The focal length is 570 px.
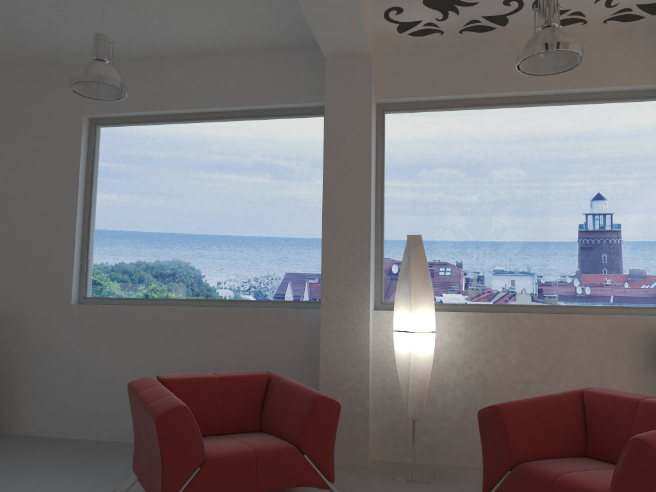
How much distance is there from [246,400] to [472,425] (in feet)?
5.91

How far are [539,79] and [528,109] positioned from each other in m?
0.26

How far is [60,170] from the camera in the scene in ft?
17.8

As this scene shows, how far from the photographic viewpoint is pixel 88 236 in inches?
213

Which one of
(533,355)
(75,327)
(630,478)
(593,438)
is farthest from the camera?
(75,327)

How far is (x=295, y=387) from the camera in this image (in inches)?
150

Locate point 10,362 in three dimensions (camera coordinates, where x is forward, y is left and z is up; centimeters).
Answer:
(531, 297, -109)

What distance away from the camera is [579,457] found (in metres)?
3.43

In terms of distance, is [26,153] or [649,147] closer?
[649,147]

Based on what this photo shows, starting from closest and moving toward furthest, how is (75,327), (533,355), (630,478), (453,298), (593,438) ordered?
(630,478) → (593,438) → (533,355) → (453,298) → (75,327)

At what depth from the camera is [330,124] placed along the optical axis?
473 centimetres

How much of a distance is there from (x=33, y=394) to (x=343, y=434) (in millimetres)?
2939

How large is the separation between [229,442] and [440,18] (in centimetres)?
349

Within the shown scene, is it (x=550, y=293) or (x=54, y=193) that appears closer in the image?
(x=550, y=293)

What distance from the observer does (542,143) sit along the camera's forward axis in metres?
4.70

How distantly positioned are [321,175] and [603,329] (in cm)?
261

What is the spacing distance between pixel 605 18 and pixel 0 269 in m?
5.75

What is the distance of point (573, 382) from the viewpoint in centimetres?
435

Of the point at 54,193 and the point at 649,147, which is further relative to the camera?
the point at 54,193

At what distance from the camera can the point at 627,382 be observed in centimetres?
427

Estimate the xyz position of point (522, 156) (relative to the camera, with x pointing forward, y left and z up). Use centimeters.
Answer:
(472, -162, 74)

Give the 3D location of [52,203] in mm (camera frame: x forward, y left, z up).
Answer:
(5399, 2615, 405)

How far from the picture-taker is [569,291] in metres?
4.54
